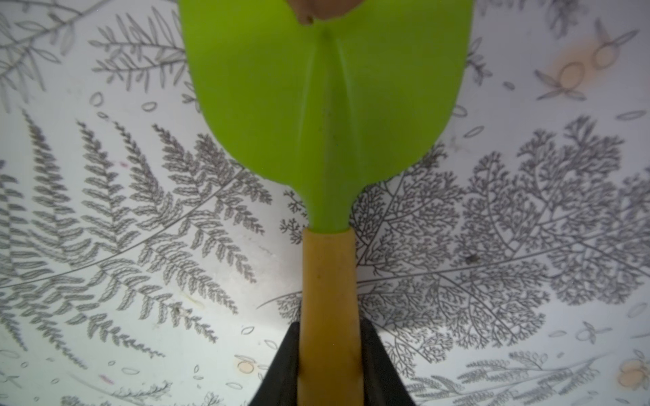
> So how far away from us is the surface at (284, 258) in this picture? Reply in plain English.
The surface at (284, 258) lies at roughly 88 millimetres from the camera.
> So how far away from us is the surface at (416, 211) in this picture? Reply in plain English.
The surface at (416, 211) lies at roughly 80 millimetres from the camera.
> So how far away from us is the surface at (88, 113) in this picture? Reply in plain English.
The surface at (88, 113) lies at roughly 74 millimetres from the camera.
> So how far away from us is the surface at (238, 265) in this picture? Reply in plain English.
The surface at (238, 265) lies at roughly 90 millimetres from the camera.
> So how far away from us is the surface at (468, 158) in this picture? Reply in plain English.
The surface at (468, 158) lies at roughly 73 millimetres from the camera.
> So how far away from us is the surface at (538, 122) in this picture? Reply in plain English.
The surface at (538, 122) lies at roughly 69 millimetres from the camera.
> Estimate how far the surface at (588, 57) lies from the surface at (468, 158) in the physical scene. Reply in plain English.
The surface at (468, 158) and the surface at (588, 57) sit about 38 millimetres from each other.
